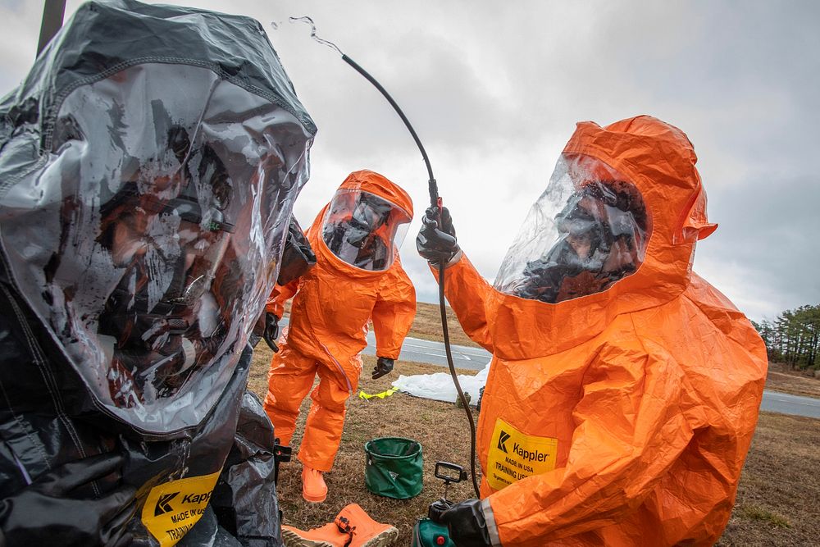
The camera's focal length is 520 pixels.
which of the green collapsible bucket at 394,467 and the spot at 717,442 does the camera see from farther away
The green collapsible bucket at 394,467
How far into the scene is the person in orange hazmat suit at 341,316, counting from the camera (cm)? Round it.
284 centimeters
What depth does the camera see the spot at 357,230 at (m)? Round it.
2.90 meters
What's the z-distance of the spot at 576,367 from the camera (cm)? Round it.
165 centimeters
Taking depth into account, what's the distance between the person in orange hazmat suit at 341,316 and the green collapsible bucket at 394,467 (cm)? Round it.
85 centimeters
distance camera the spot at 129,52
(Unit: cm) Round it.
106 centimeters
